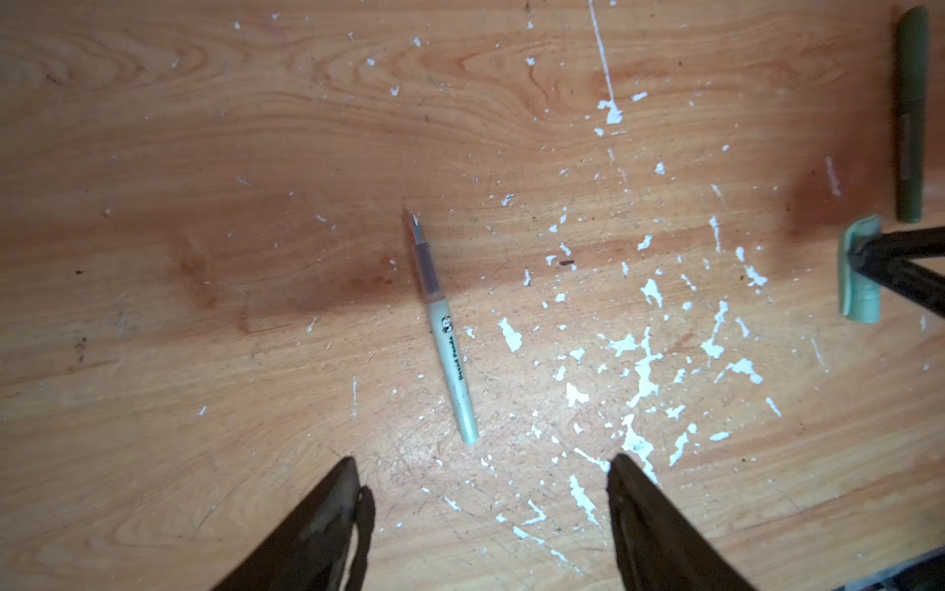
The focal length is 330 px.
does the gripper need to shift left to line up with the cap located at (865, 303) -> No
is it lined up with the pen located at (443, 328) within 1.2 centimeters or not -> No
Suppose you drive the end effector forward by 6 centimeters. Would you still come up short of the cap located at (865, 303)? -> Yes
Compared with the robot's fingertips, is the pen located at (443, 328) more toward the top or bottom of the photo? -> Top
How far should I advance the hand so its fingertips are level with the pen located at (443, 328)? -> 9.5 centimeters
